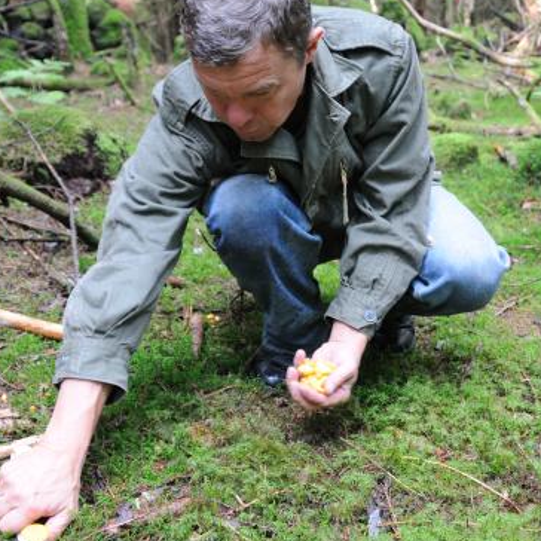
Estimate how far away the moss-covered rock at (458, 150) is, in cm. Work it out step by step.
Edge pixels: (433, 152), (479, 152)
Actual size: about 32.8 cm
Size in pixels = 479 - 433 = 46 px
Focal length: about 780 px
Depth = focal length * actual size / size in pixels = 780 * 32.8 / 46 = 556.2 cm
